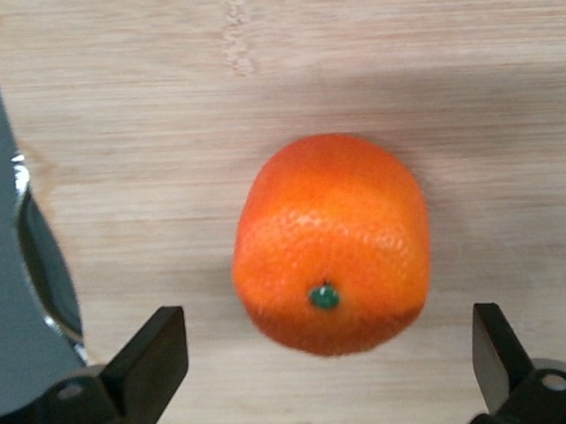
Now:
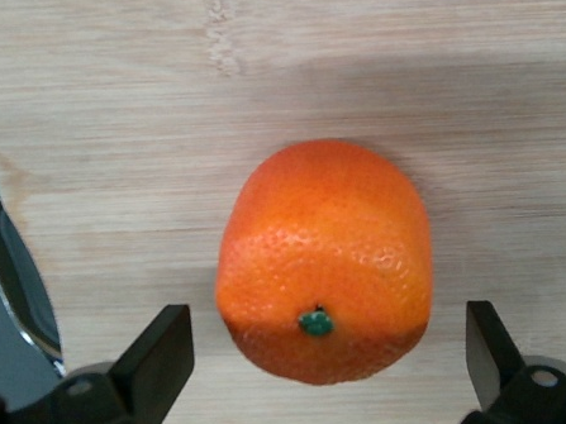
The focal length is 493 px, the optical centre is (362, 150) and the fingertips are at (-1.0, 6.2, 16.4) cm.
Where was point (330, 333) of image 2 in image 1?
[337, 306]
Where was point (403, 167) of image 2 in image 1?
[404, 160]
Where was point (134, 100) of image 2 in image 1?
[156, 97]
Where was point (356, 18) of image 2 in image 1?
[361, 22]
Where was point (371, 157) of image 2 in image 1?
[374, 149]
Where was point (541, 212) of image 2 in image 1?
[531, 202]
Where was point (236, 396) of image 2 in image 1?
[246, 378]
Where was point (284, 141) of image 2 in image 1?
[294, 135]
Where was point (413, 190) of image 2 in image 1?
[413, 180]
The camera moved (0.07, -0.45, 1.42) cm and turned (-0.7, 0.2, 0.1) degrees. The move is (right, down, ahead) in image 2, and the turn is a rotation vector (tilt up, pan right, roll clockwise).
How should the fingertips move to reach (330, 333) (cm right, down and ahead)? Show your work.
Same point in image 1: (337, 306)
Lens distortion: small
Corrected for the turn = (337, 306) rotated by (0.7, -0.2, -0.1) degrees = (336, 299)
Disparity in y = 299 − 333 = -34 px
Pixels from centre = 299 − 150 = 149 px
Depth = (focal length × move down − pixels from centre × move ahead) ÷ disparity = (493 × (-0.45) − 149 × 1.42) ÷ (-34) = (-221.85 − 211.58) ÷ (-34) = -433.43 ÷ (-34) = 12.7 cm
Right of the camera = (x − centre x) × depth ÷ focal length = (330 − 362) × 12.7 ÷ 493 = -0.8 cm
Down from the camera = (y − centre y) × depth ÷ focal length = (333 − 150) × 12.7 ÷ 493 = 4.7 cm
Offset = (right, down, depth) − fingertips = (-0.8, 4.7, 12.7) − (-1.0, 6.2, 16.4) = (0.2, -1.5, -3.7) cm
If I closed now, would that point be between the fingertips? maybe
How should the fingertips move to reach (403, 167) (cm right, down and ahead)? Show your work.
Same point in image 1: (404, 160)
Lens distortion: small
Corrected for the turn = (404, 160) rotated by (0.7, -0.2, -0.1) degrees = (402, 154)
Disparity in y = 154 − 167 = -13 px
Pixels from centre = 154 − 150 = 4 px
Depth = (focal length × move down − pixels from centre × move ahead) ÷ disparity = (493 × (-0.45) − 4 × 1.42) ÷ (-13) = (-221.85 − 5.68) ÷ (-13) = -227.53 ÷ (-13) = 17.5 cm
Right of the camera = (x − centre x) × depth ÷ focal length = (403 − 362) × 17.5 ÷ 493 = 1.5 cm
Down from the camera = (y − centre y) × depth ÷ focal length = (167 − 150) × 17.5 ÷ 493 = 0.6 cm
Offset = (right, down, depth) − fingertips = (1.5, 0.6, 17.5) − (-1.0, 6.2, 16.4) = (2.5, -5.6, 1.1) cm
If I closed now, would that point be between the fingertips? no
